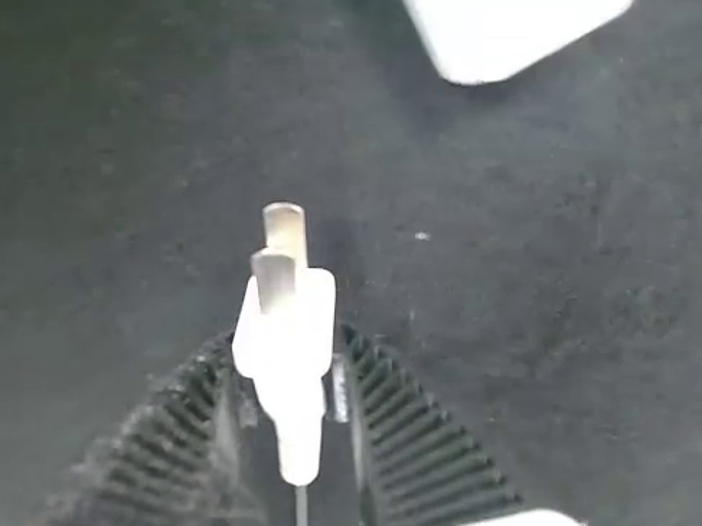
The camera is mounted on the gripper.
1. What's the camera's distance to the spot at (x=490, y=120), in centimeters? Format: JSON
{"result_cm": 13.2}
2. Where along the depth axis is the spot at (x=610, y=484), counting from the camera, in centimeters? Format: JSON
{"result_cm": 16.3}
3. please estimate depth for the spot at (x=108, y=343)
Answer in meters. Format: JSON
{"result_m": 0.130}
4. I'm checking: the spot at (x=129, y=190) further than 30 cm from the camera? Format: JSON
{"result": false}
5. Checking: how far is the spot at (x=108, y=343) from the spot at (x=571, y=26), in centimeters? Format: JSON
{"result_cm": 10.3}
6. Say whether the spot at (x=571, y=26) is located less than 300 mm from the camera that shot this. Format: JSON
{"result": true}
